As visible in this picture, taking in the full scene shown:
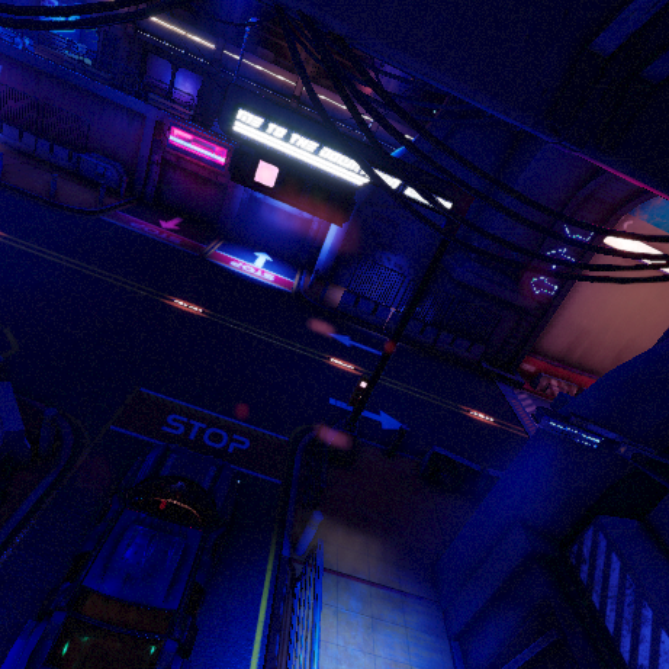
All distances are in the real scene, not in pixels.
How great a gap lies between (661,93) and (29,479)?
11.7 m

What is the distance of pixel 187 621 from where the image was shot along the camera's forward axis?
5626 millimetres

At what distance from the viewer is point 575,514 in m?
7.81

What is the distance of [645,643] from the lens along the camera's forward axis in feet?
18.9

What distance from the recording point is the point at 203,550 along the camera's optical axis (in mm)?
6549

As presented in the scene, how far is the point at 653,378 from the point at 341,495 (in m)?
6.90

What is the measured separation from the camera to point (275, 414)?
43.8 feet

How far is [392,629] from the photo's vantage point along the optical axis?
827cm

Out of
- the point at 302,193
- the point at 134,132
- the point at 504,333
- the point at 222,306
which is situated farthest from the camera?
the point at 134,132

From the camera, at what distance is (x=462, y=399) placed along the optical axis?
19.8 m

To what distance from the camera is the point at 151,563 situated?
5.86 meters

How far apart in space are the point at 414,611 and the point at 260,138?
390 inches

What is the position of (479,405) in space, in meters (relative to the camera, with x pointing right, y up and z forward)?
(6.27, -3.16, 20.00)

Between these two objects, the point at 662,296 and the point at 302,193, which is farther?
the point at 662,296

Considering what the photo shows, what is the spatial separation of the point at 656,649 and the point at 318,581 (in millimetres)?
4575

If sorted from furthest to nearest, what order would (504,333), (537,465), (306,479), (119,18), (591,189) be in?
(504,333), (591,189), (306,479), (537,465), (119,18)

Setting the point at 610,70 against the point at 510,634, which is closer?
the point at 610,70

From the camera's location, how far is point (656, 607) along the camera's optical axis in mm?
5839

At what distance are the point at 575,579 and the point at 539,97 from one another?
7.28 metres

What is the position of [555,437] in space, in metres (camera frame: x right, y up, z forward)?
(3.86, -1.84, 8.08)

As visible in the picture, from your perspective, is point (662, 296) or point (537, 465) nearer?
point (537, 465)

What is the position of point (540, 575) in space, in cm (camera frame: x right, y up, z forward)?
(334, -393, 727)

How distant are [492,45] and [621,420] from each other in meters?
5.79
